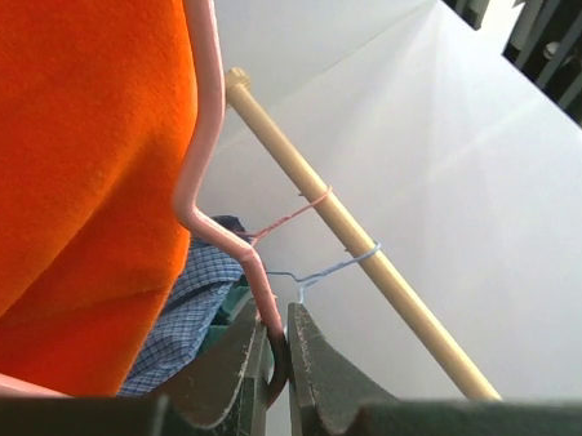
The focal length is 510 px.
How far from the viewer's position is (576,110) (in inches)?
90.89

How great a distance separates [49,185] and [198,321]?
375 millimetres

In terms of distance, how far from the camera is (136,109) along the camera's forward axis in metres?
0.098

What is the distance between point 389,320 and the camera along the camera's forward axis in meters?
0.700

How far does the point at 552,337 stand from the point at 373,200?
306mm

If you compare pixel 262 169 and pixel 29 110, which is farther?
pixel 262 169

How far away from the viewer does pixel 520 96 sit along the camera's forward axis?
77.8cm

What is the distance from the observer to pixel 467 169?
2.472 feet

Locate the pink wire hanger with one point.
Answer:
(203, 132)

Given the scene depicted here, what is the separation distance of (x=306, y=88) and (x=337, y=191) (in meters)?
0.186

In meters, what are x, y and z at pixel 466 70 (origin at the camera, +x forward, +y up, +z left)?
(0.803, 0.228, -0.272)

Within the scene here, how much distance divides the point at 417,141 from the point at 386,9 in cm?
21.4

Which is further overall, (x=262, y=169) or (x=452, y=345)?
(x=262, y=169)

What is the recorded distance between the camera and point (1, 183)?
0.089m

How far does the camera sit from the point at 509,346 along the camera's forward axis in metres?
0.670

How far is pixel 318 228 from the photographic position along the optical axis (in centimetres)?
75.2

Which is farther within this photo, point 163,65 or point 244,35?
point 244,35

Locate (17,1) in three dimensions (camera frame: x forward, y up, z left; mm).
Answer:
(81, 34, 43)
